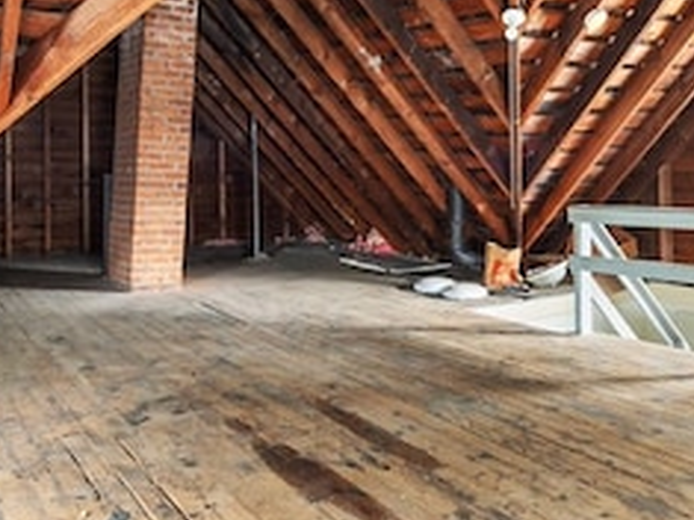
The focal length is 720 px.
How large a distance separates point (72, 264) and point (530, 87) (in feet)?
17.4

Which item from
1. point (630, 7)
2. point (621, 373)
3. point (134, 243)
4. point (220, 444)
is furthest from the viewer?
point (134, 243)

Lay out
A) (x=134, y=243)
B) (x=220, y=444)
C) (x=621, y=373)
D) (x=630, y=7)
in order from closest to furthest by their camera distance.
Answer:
(x=220, y=444) < (x=621, y=373) < (x=630, y=7) < (x=134, y=243)

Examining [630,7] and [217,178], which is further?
[217,178]

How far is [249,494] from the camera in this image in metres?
2.47

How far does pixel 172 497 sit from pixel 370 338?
2211 millimetres

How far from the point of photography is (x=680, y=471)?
2.64m

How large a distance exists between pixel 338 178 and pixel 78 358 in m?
4.45

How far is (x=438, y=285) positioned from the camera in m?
5.94

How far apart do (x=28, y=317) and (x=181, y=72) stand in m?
2.35

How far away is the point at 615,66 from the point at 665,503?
149 inches

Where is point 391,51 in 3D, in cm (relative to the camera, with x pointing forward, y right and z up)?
(569, 35, 174)

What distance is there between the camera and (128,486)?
254 centimetres

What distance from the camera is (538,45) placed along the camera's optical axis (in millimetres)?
5204

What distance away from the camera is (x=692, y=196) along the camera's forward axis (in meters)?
6.53

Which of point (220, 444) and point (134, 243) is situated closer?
point (220, 444)

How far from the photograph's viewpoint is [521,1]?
4523mm

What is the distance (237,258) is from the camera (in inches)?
326

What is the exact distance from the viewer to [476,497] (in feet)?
8.03

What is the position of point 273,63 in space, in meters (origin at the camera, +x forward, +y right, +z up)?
(7.29, -0.79, 2.11)

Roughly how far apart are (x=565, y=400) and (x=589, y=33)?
300 centimetres

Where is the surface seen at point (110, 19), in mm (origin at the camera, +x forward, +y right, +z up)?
(3326, -1151, 1188)

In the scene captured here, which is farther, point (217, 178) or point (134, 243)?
point (217, 178)
